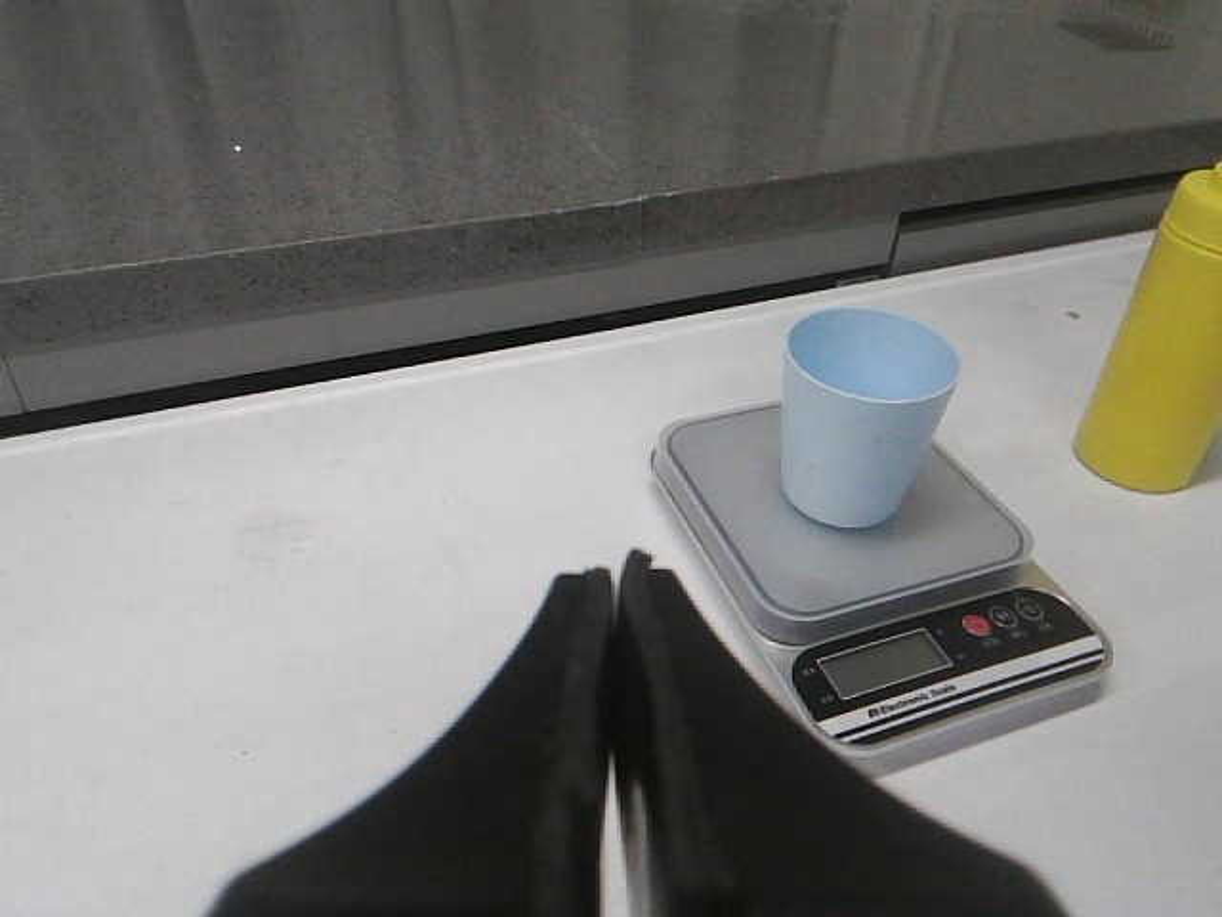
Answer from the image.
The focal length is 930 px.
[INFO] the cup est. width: 6.5 cm
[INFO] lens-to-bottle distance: 49.6 cm
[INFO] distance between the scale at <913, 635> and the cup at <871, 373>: 12.0 cm
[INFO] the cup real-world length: 10.0 cm
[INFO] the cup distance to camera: 44.2 cm
